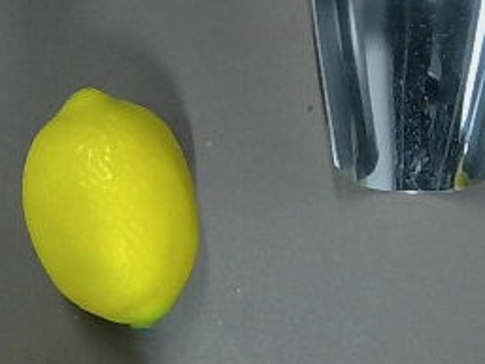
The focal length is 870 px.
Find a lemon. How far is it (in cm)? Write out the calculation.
Position in the image: (108, 183)
Endpoints: (76, 303), (147, 110)
Span in the image = √((147 - 76)² + (303 - 110)²) = 206 px
Physical span ≈ 7.6 cm
Depth = focal length · physical span / span in the image = 870 · 7.6 / 206 = 32.1 cm
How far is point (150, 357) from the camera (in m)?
0.376
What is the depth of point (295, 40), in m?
0.375
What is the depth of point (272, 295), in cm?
37.6
